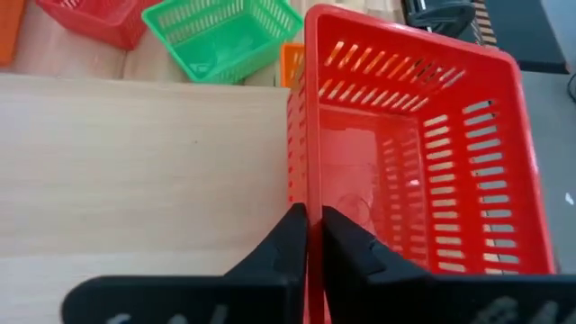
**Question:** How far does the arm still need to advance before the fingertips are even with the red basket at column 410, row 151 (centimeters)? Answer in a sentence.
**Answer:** The fingertips would come level with the red basket at column 410, row 151 after a forward move of 8 centimeters.

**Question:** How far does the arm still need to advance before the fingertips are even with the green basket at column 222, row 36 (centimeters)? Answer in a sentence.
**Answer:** The fingertips would come level with the green basket at column 222, row 36 after a forward move of 33 centimeters.

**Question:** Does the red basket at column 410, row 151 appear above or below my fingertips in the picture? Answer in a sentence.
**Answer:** The red basket at column 410, row 151 appears above the fingertips in the picture.

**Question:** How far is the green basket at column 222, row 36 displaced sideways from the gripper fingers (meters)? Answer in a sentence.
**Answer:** To be in line with the green basket at column 222, row 36, the fingertips should slide 0.10 meters to the left.

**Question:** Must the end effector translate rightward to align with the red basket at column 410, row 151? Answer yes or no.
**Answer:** yes

